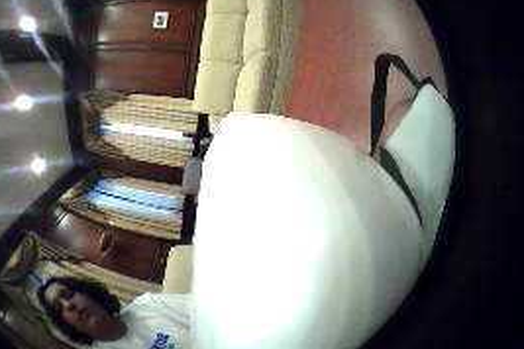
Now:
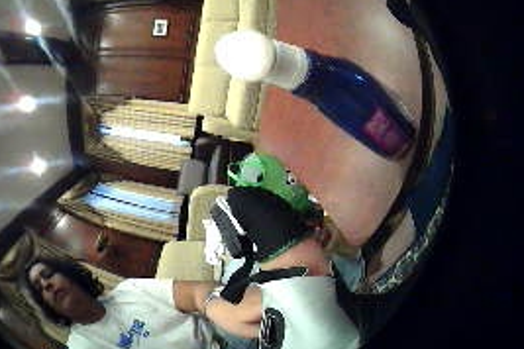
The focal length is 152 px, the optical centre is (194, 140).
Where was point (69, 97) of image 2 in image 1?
[67, 95]
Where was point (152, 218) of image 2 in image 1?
[153, 215]
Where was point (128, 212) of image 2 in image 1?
[130, 210]
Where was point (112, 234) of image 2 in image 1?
[115, 232]
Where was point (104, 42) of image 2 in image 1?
[102, 35]
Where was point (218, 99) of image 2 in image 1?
[225, 97]
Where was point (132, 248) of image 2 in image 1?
[136, 246]
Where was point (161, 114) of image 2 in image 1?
[164, 110]
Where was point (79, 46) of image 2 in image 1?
[76, 41]
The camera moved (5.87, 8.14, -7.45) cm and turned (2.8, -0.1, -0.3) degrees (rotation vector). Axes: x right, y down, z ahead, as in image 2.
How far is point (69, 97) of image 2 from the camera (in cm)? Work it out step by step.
In image 1: (67, 95)
Lens distortion: too large to triangulate
Depth ≈ 338.7 cm
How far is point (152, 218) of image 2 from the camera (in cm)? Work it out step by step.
In image 1: (153, 215)
Lens distortion: too large to triangulate
Depth ≈ 304.7 cm
